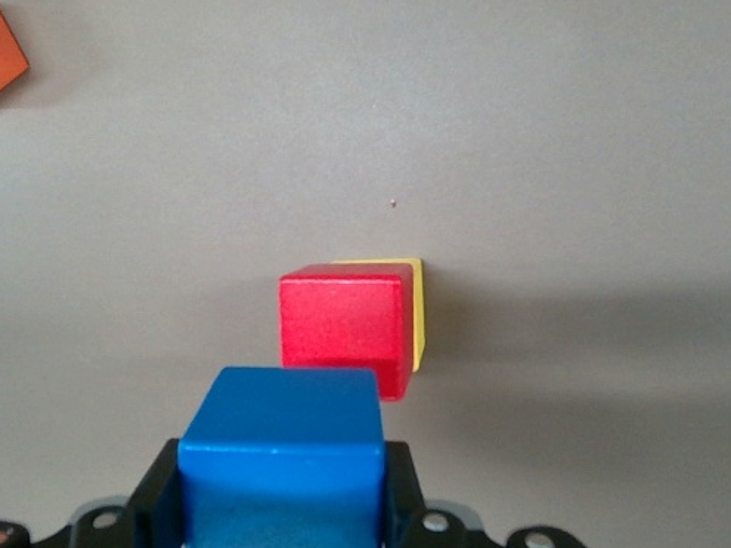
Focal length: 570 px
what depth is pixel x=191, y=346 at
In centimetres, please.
About 34.0cm
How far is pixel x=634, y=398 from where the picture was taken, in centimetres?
About 30.2cm
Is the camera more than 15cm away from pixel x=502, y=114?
Yes
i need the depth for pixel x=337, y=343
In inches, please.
About 8.7in
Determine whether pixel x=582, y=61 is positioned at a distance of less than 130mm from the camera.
No
